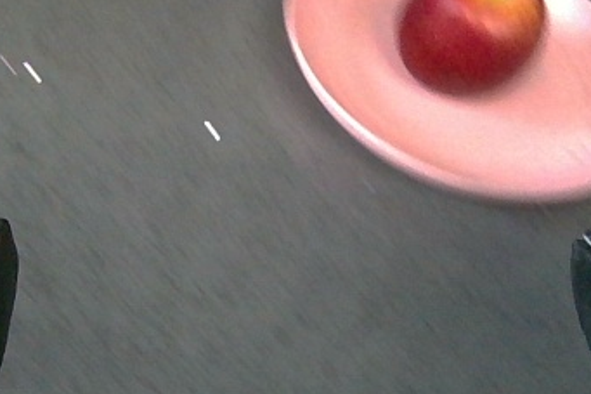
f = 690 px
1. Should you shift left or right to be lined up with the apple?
right
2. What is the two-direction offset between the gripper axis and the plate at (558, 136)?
right 18.5 cm, down 14.6 cm
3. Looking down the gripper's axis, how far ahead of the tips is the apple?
approximately 26.1 cm
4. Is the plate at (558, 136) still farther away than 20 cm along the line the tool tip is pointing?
yes
